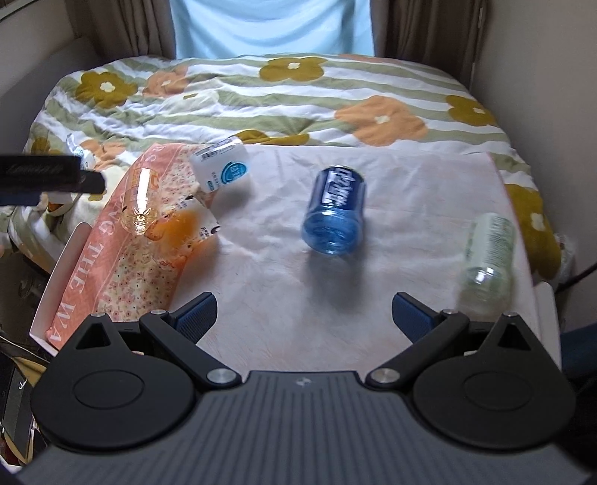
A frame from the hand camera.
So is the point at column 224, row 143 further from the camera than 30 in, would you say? No
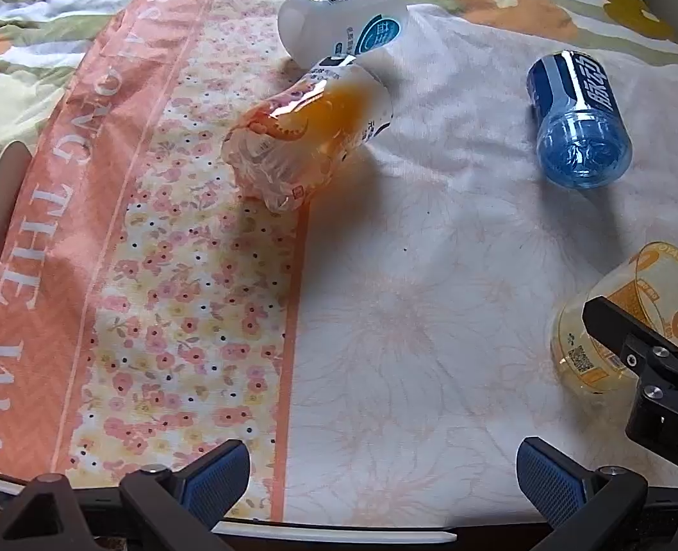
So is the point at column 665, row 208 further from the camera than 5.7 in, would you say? Yes
